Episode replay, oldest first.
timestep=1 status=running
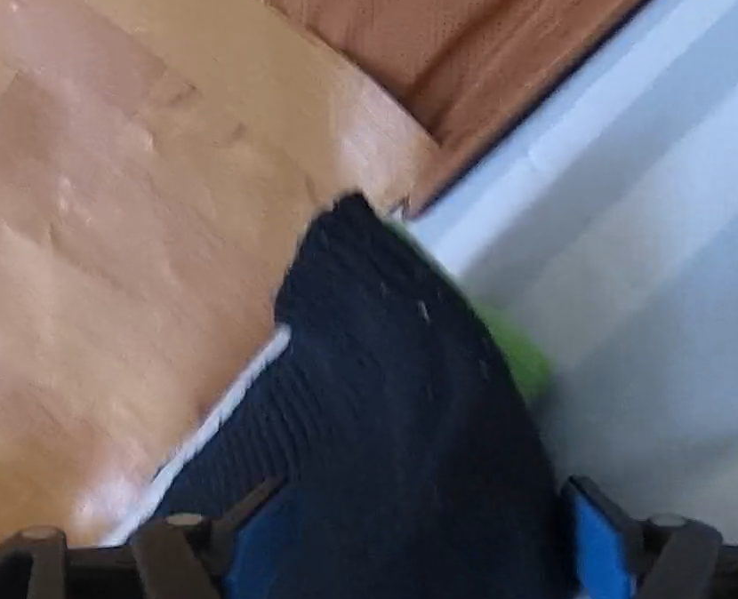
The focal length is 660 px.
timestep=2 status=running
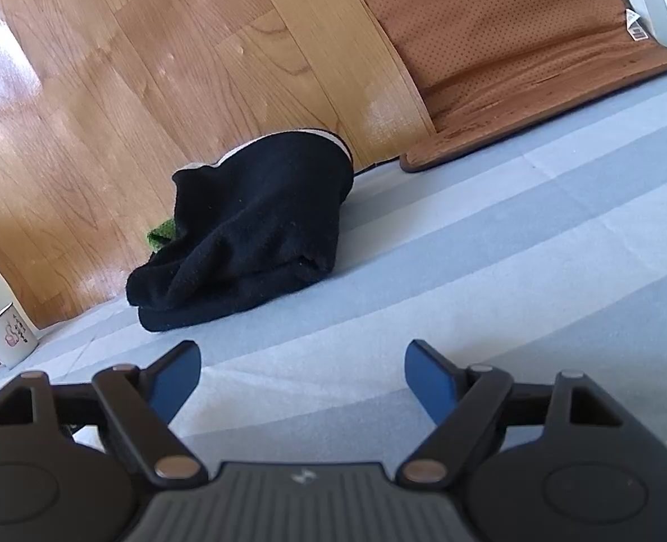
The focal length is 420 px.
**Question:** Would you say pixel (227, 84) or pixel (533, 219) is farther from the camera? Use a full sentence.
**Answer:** Checking pixel (227, 84) against pixel (533, 219), the farther from the camera turns out to be pixel (227, 84).

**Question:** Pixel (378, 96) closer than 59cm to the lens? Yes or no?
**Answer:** yes

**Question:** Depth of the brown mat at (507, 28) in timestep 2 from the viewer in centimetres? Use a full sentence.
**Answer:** The brown mat at (507, 28) in timestep 2 lies at roughly 39.6cm from the camera.

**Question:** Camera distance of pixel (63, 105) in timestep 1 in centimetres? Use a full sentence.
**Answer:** Pixel (63, 105) in timestep 1 is at a depth of 48.2cm.

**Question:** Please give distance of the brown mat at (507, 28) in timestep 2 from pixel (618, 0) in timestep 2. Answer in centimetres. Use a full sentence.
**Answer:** The direct distance between the brown mat at (507, 28) in timestep 2 and pixel (618, 0) in timestep 2 works out to 21.2cm.

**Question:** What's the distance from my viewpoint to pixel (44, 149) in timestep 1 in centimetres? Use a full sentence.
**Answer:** Pixel (44, 149) in timestep 1 sits 49.3cm from the camera.

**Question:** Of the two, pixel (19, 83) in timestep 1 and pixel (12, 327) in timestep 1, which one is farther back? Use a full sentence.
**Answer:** Of pixel (19, 83) in timestep 1 and pixel (12, 327) in timestep 1, the one with the larger depth is pixel (12, 327) in timestep 1.

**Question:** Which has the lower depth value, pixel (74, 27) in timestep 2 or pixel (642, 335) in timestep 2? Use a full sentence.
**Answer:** Comparing how far pixel (74, 27) in timestep 2 and pixel (642, 335) in timestep 2 are from the camera, the nearer is pixel (642, 335) in timestep 2.

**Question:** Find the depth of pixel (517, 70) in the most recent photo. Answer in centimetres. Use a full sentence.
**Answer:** Seen from the camera, pixel (517, 70) in the most recent photo lies at a depth of 41.0cm.

